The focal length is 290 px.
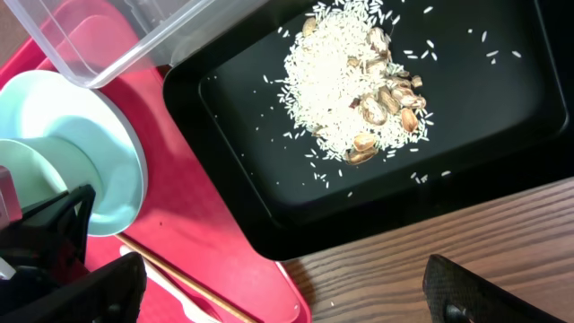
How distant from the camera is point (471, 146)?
0.738 feet

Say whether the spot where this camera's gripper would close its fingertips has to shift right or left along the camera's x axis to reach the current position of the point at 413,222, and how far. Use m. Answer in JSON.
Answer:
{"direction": "right", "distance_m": 0.099}

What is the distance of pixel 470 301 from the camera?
7.2 cm

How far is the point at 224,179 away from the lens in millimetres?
258

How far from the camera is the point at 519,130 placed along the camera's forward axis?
0.21m

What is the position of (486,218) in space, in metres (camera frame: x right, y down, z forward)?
(0.171, 0.049, 0.243)

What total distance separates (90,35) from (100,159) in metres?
0.12

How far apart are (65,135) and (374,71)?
1.043ft

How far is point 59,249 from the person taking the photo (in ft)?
0.68

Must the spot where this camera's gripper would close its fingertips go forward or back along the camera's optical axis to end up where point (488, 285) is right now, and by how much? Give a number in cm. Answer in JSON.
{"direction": "back", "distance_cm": 2.5}

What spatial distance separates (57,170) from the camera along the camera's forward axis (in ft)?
0.93

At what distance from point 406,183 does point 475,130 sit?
65 mm

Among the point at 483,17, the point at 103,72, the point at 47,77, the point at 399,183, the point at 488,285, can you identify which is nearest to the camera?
the point at 488,285

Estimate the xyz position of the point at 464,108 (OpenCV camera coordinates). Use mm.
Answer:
(135, -39, 216)

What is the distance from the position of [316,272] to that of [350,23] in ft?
0.78

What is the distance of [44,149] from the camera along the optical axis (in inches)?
11.19

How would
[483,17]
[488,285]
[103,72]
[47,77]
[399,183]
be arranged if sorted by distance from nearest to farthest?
[488,285]
[103,72]
[483,17]
[399,183]
[47,77]

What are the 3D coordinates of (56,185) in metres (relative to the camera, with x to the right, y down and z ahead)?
(-0.239, 0.026, 0.304)

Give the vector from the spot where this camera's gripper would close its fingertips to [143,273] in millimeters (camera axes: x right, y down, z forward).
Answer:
(-46, 2, 0)

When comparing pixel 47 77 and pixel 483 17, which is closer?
pixel 483 17

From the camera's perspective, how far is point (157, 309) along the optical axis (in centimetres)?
38.9

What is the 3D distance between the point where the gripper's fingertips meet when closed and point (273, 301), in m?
0.27

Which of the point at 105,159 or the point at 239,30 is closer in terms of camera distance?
the point at 239,30

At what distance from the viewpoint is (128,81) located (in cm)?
27.5

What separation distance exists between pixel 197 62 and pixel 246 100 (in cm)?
5.1

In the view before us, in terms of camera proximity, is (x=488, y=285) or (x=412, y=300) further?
(x=412, y=300)

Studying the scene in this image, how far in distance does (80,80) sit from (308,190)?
191mm
